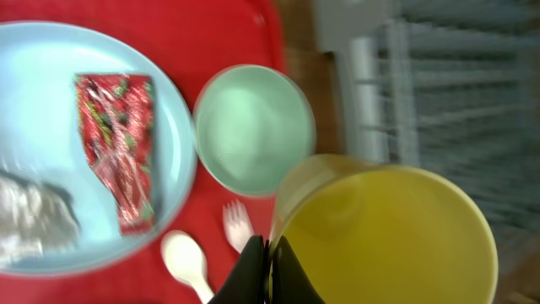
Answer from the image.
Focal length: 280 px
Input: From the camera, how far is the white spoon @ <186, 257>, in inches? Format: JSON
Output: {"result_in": 10.0}
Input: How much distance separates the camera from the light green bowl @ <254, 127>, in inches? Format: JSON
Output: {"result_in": 11.7}
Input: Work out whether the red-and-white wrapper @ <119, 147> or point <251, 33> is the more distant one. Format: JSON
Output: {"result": "point <251, 33>"}
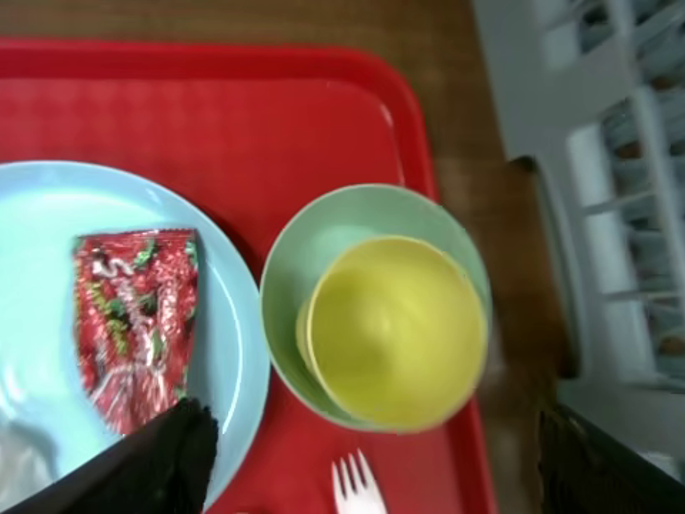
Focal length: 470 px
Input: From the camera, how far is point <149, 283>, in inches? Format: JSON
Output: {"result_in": 9.2}
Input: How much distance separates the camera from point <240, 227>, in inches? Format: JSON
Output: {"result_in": 10.2}
